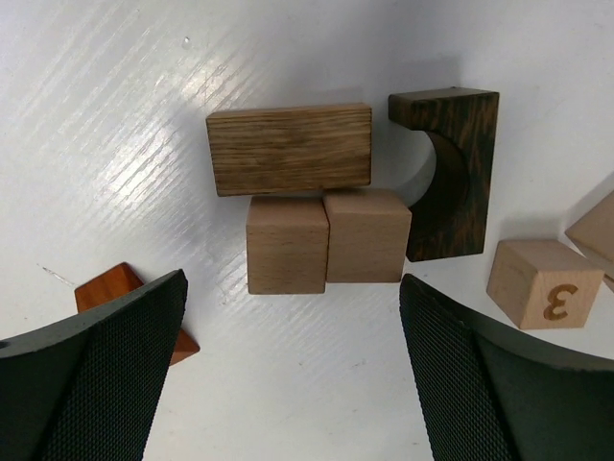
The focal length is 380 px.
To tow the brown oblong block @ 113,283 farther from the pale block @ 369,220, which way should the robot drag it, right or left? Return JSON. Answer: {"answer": "left"}
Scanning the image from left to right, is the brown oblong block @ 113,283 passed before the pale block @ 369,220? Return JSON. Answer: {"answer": "yes"}
